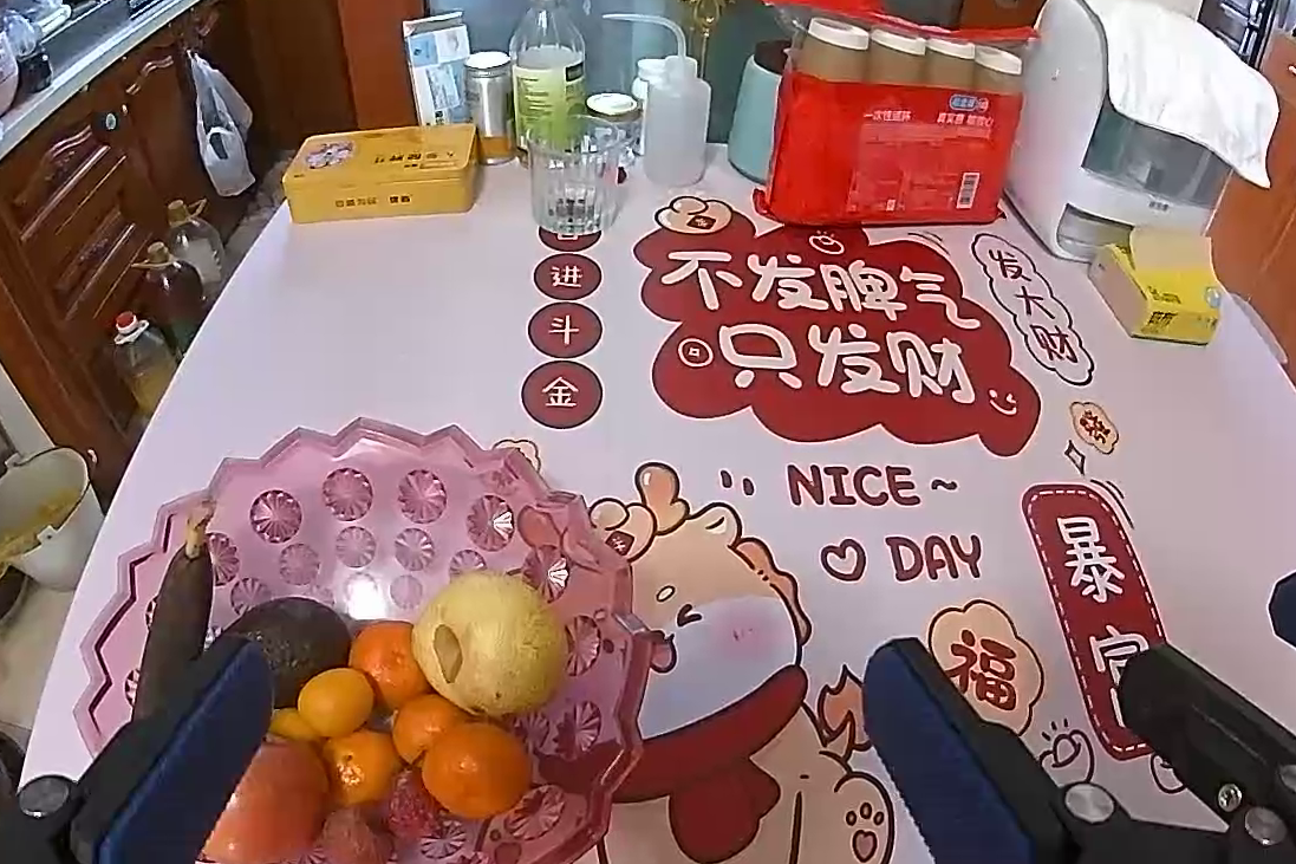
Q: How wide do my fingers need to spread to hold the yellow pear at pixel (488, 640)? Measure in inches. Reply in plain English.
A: The yellow pear at pixel (488, 640) is approximately 2.7 in in width.
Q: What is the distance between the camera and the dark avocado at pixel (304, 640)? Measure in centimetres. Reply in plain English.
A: The distance between the lens and the dark avocado at pixel (304, 640) is 33.1 cm.
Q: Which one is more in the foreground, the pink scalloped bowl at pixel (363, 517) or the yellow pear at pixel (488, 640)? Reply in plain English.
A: Comparing how far the pink scalloped bowl at pixel (363, 517) and the yellow pear at pixel (488, 640) are from the camera, the nearer is the yellow pear.
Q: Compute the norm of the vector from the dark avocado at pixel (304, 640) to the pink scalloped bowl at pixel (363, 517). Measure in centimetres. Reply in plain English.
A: The real-world distance between the dark avocado at pixel (304, 640) and the pink scalloped bowl at pixel (363, 517) is approximately 8.7 cm.
